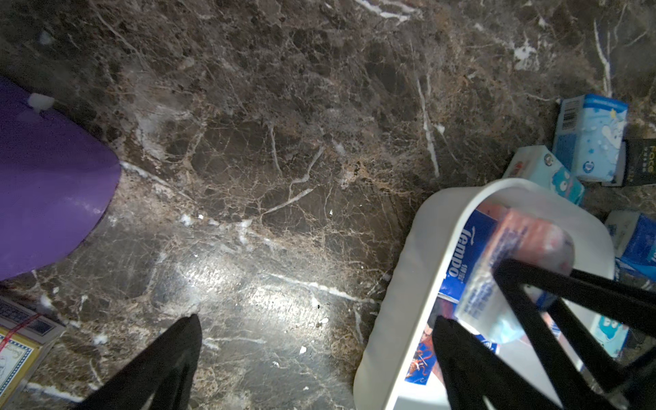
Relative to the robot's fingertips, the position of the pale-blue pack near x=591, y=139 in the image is higher.
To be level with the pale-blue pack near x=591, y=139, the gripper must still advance 15.2 cm.
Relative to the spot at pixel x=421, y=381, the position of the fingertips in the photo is higher.
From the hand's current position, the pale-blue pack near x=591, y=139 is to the right.
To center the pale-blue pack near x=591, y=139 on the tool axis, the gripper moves 25.1 cm right and 3.8 cm up.
